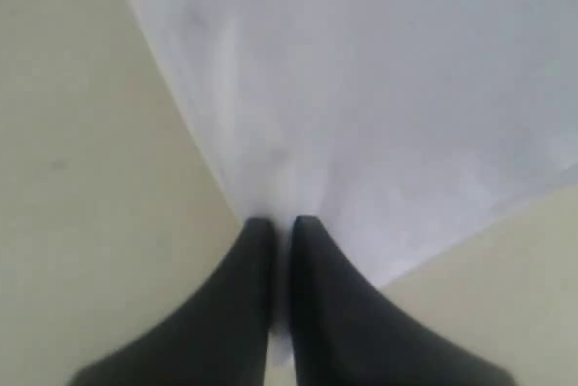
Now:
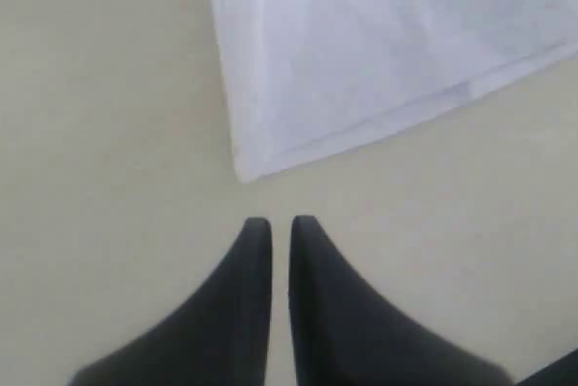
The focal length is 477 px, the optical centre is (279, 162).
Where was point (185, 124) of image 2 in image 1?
out of view
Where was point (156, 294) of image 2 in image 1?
out of view
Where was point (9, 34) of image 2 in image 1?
out of view
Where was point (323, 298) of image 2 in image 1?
on the gripper
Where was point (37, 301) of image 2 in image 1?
out of view
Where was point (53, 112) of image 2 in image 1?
out of view
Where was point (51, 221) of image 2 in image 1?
out of view
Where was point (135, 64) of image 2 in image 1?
out of view
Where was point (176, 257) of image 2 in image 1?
out of view
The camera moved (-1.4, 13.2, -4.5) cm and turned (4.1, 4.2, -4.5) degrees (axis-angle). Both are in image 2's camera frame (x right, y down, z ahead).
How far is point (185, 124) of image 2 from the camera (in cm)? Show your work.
Match in image 1: out of view, so can't triangulate
Depth by eye ≈ 19.8 cm
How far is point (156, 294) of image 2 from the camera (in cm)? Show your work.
Match in image 1: out of view, so can't triangulate
Depth by eye ≈ 20.6 cm
